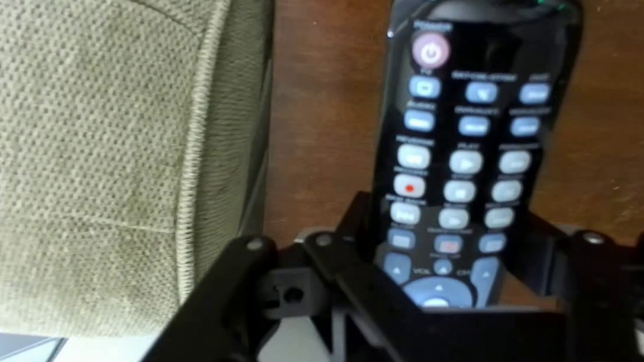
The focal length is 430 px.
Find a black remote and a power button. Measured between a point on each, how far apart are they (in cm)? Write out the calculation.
Black remote: at (485, 29), depth ≈ 10.3 cm
Power button: at (430, 44), depth ≈ 10.7 cm
Gap in the image plane ≈ 1.3 cm
Depth gap = 10.7 - 10.3 = 0.4 cm
Total distance = √(gap in the image plane² + depth gap²) = √(1.3² + 0.4²) = 1.4 cm
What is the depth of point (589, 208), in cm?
36.1
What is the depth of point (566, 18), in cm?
10.4
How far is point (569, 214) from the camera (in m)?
0.364
